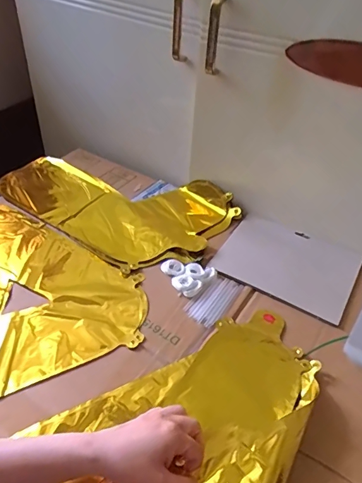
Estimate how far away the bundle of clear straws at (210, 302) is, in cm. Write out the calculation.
Edge pixels: (194, 320), (237, 282)
Actual size ≈ 7.9 cm
Size in the image = √((237 − 194)² + (320 − 282)²) = 57 px
Focal length ≈ 410 px
Distance = focal length × actual size ÷ size in the image = 410 × 7.9 ÷ 57 = 56.8 cm
